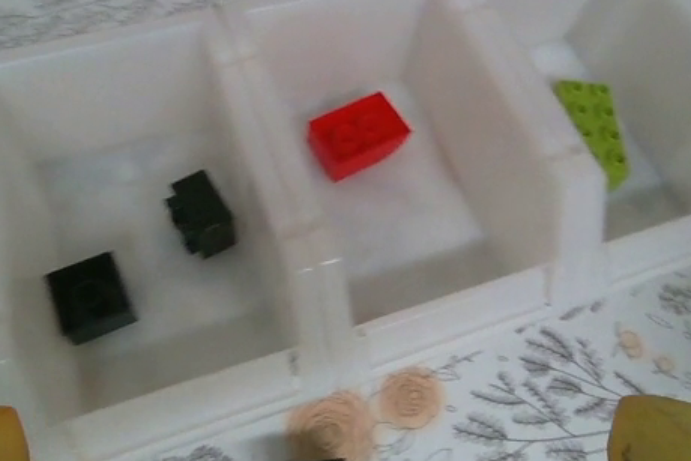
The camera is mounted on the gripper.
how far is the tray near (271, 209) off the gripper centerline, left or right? left: 1.6 cm
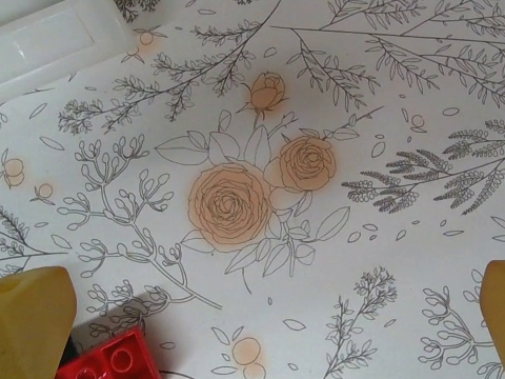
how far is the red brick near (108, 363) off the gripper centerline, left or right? left: 6.8 cm
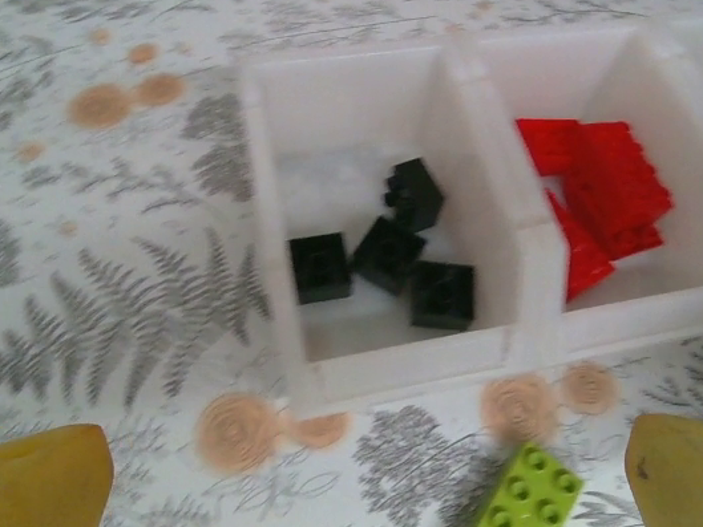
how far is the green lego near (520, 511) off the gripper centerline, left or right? right: 7.1 cm
